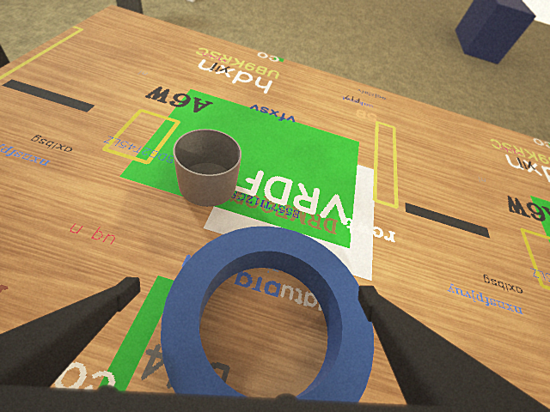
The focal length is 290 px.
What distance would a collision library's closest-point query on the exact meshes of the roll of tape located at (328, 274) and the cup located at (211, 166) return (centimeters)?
3.6 cm.
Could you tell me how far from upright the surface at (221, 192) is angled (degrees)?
2°.
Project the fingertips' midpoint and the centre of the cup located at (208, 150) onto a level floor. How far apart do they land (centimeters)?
10.5 cm.
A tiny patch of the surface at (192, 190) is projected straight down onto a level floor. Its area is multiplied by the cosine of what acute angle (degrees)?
88°.
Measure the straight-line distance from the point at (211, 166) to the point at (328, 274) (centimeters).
12.6 cm.
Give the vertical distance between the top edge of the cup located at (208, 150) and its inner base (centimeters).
3.3 cm.
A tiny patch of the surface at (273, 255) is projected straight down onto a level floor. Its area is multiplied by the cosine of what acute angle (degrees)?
88°.
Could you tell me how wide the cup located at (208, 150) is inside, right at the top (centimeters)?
4.3 cm.
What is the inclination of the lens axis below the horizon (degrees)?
52°.
